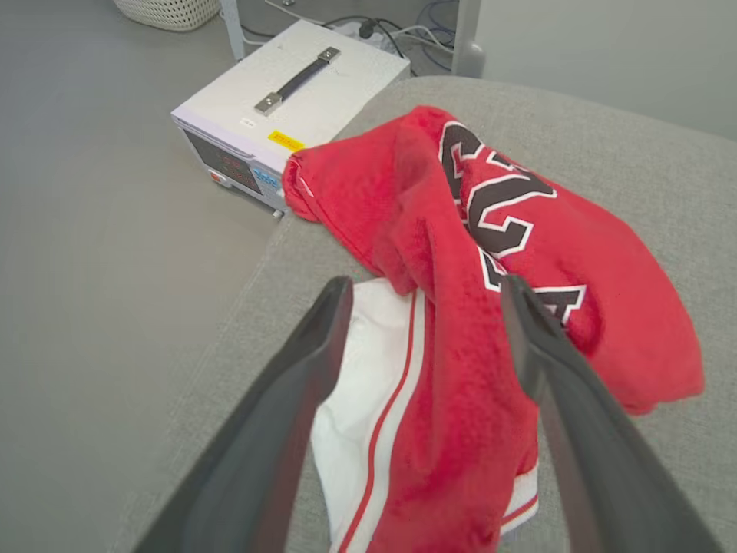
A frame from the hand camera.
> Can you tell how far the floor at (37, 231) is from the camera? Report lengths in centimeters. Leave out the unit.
79.4
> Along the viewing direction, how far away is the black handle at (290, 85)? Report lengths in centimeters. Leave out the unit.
63.9
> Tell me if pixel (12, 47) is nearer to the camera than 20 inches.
no
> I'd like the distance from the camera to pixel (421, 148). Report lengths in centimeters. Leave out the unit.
20.9
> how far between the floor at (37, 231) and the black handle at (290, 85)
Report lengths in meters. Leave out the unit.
0.596
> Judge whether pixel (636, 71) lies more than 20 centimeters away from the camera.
yes
